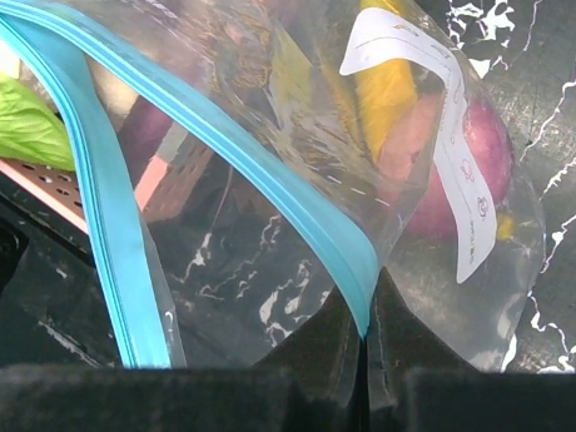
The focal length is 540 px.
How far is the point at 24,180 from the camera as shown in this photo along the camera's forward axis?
13.98 inches

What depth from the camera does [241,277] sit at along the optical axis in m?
0.410

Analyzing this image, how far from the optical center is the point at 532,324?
0.341 metres

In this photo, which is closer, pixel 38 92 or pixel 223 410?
pixel 223 410

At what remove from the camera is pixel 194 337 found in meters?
0.430

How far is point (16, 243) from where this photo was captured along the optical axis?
1.537 ft

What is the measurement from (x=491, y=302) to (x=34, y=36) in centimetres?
29.1

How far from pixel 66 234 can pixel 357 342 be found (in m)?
0.420

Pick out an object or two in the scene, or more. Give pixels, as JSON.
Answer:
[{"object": "teal zipper", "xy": [266, 170]}]

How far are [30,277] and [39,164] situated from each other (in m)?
0.143

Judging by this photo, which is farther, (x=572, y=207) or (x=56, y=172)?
(x=56, y=172)

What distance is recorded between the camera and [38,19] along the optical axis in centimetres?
11.4

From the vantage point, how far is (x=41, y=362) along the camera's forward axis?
472mm

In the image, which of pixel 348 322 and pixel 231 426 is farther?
pixel 348 322

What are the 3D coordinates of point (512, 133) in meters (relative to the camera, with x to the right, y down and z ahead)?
(0.147, -0.054, 0.337)

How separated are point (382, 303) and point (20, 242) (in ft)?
1.396

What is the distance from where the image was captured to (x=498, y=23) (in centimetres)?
33.5

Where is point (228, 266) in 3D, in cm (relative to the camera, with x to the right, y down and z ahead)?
(-4.2, 3.7, 41.2)
